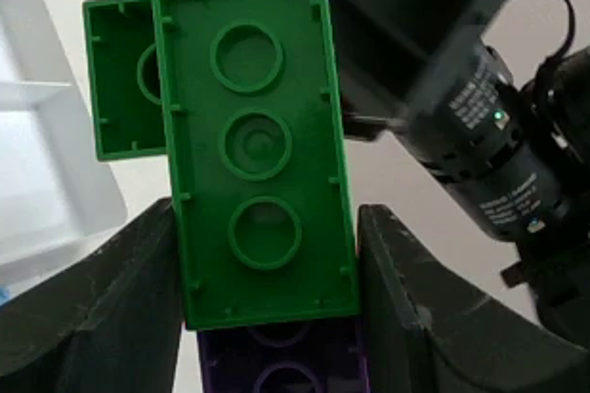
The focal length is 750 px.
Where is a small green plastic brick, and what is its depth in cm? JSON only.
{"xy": [243, 33], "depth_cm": 13.7}
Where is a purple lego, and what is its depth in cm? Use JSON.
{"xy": [285, 386], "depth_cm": 14.3}
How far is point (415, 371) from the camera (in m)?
0.075
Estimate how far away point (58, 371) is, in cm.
7.1
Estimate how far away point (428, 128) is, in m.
0.318
